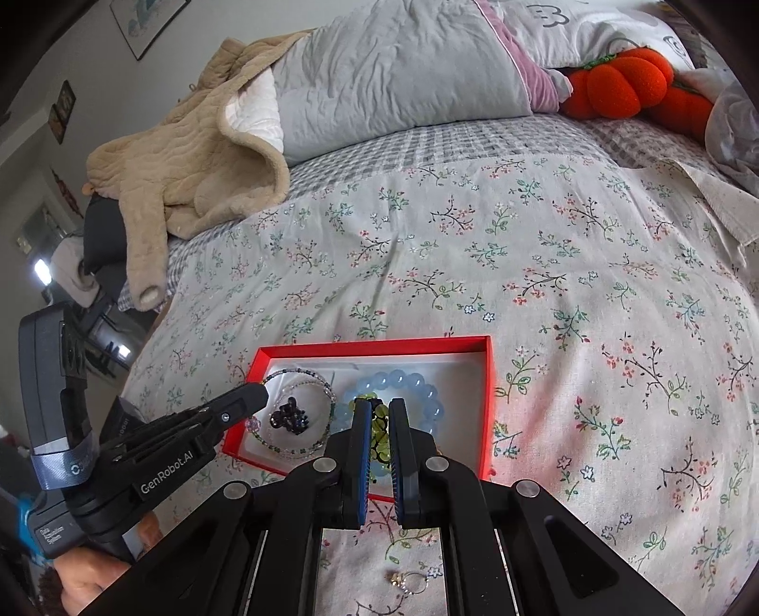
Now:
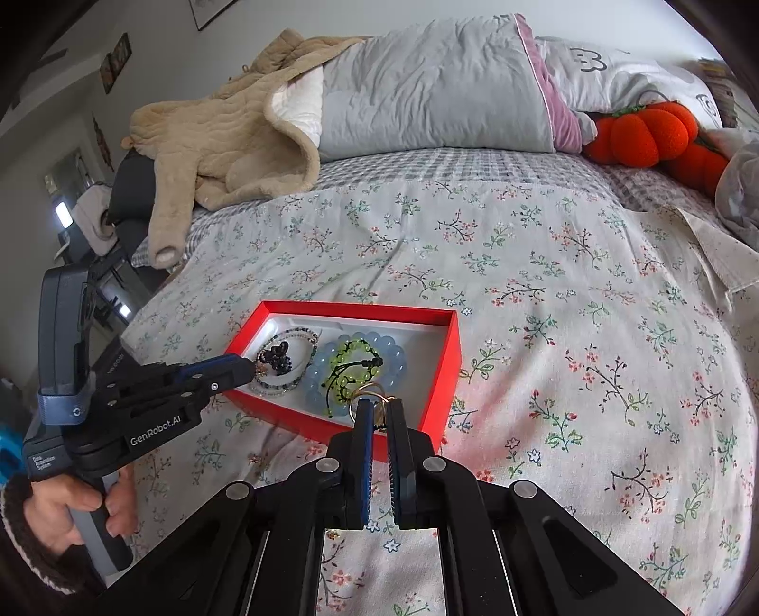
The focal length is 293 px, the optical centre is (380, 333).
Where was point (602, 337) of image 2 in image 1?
[634, 322]
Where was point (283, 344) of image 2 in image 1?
[292, 400]
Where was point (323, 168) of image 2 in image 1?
[293, 173]
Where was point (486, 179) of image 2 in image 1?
[472, 156]
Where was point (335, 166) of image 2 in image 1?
[304, 168]
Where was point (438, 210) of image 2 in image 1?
[428, 200]
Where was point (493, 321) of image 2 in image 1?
[520, 325]
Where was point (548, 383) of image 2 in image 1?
[590, 387]
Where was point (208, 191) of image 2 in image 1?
[179, 220]
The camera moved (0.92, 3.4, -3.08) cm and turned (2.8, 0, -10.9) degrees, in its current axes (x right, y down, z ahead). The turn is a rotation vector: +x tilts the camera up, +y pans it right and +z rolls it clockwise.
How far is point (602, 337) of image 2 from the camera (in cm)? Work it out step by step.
In image 1: (634, 322)
Lens distortion: too large to triangulate
Depth by eye ≈ 19.5 cm
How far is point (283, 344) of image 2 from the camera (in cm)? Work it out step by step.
In image 1: (292, 400)
Lens distortion: small
Without the rotation = (292, 400) rotated by (-2.8, 0, 10.9) degrees = (278, 397)
Disparity in y = 397 - 344 = 53 px
Pixels from centre = 397 - 333 = 64 px
Depth = (focal length · move down - pixels from centre · move ahead) / disparity = (293 · 3.4 - 64 · (-3.08)) / 53 = (996.2 - (-197.12)) / 53 = 1193.32 / 53 = 22.5 cm
